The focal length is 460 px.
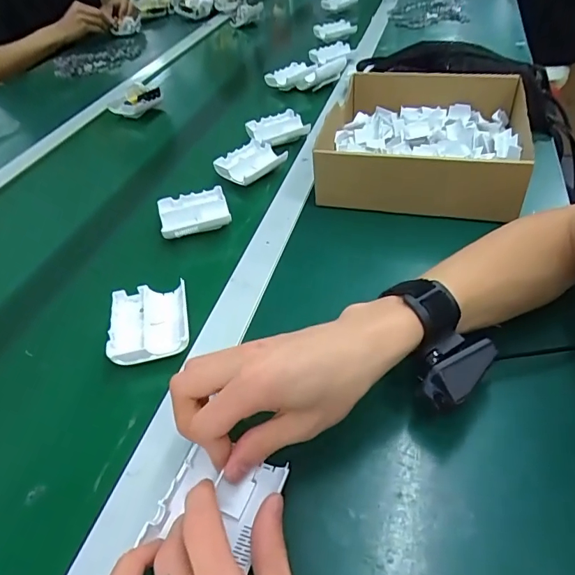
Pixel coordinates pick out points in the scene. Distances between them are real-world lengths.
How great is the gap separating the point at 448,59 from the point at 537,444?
1.748 ft

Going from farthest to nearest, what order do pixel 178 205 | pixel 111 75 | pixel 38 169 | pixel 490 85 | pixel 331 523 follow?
1. pixel 111 75
2. pixel 38 169
3. pixel 490 85
4. pixel 178 205
5. pixel 331 523

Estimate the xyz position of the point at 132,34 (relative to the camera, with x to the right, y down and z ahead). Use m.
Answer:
(-0.384, -0.630, 1.132)

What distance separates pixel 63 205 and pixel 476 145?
78.2cm

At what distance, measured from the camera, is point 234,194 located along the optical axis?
1.951ft

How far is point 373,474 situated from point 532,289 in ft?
0.620

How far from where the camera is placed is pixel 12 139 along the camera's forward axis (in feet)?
2.543

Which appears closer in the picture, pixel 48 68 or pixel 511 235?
pixel 511 235

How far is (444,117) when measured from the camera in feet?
2.002

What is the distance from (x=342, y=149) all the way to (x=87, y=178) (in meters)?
0.576

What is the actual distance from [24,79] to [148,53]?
0.311m

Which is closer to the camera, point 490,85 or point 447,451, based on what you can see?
point 447,451

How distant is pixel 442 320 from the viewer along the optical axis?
323mm

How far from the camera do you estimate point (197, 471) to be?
310mm

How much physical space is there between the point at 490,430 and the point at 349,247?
26.3 cm

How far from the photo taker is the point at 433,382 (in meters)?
0.308

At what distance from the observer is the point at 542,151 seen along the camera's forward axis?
1.975 ft

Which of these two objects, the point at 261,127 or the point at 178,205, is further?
the point at 261,127

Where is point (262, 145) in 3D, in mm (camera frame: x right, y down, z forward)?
(-35, -196, 627)

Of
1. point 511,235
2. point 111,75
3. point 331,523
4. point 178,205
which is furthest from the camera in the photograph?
point 111,75

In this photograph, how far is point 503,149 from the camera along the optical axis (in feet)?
1.766

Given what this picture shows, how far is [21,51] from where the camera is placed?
1063 millimetres

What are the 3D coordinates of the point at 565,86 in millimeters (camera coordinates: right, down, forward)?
(909, -658, 1466)
